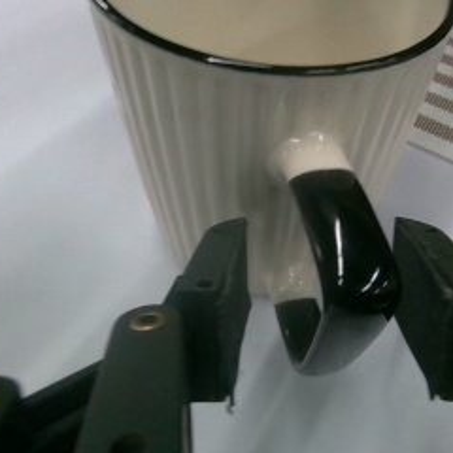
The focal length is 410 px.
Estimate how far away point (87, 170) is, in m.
0.18
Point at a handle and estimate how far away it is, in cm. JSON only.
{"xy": [329, 335], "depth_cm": 7.1}
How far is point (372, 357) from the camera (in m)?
0.14
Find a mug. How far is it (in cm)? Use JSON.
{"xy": [270, 89], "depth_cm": 7.6}
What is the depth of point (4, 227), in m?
0.16
